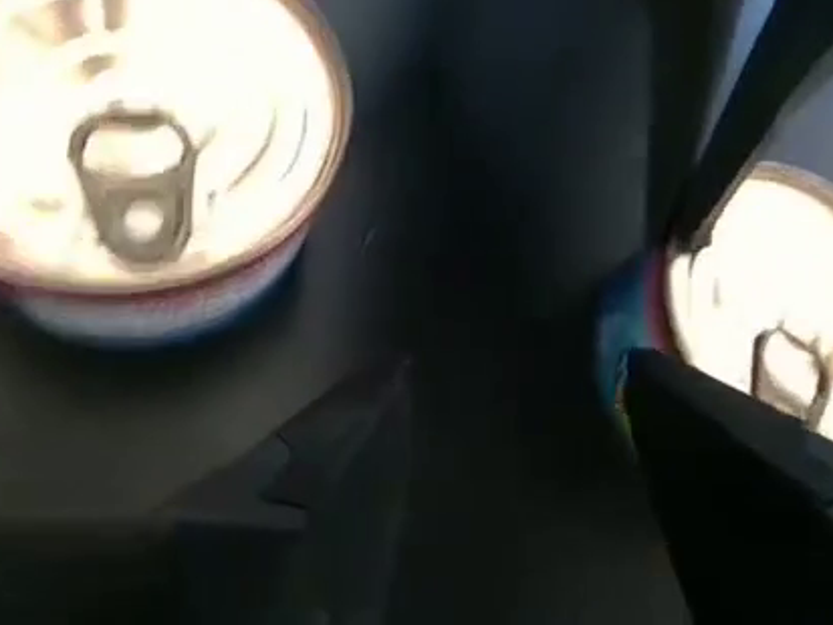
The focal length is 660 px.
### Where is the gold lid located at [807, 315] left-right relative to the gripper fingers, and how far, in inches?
Right: 2.9 inches.

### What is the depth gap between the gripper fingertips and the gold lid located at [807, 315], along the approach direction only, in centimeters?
5.1 centimeters.

